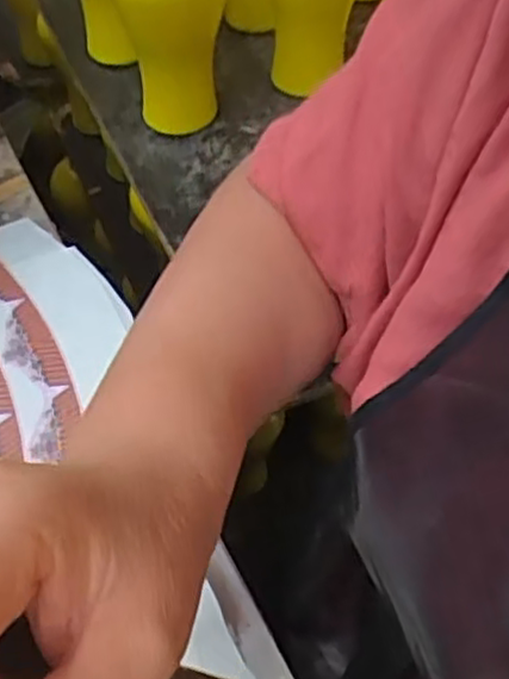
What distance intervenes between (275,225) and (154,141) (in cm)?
46.9

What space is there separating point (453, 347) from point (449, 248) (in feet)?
0.105

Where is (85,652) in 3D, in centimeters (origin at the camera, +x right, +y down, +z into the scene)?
(-3.8, 7.1, 17.2)

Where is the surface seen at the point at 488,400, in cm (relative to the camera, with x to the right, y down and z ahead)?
(7.2, 2.0, 25.5)

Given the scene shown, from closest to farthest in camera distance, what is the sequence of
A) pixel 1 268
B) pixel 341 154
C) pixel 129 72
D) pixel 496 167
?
pixel 496 167, pixel 341 154, pixel 1 268, pixel 129 72

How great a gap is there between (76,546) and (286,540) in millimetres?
304

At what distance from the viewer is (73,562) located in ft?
0.566

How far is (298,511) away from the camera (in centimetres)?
46.6

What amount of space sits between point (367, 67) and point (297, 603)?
0.925 ft

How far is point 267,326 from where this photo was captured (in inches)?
12.52

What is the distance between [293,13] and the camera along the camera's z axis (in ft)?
2.488

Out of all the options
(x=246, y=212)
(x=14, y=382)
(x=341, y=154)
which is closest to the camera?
(x=341, y=154)

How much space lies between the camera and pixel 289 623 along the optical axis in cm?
43.9

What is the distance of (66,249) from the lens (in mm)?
581

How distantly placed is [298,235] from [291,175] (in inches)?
0.95

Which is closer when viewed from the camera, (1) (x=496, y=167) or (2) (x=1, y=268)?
(1) (x=496, y=167)

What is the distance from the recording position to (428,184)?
27.8cm

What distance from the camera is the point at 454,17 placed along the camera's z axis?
0.253 meters

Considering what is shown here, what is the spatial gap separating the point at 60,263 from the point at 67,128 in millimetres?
798

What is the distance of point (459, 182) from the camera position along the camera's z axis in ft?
0.879

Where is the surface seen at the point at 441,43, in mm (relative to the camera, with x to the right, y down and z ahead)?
(55, -86, 257)

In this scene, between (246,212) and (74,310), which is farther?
(74,310)

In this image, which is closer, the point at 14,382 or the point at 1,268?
the point at 14,382
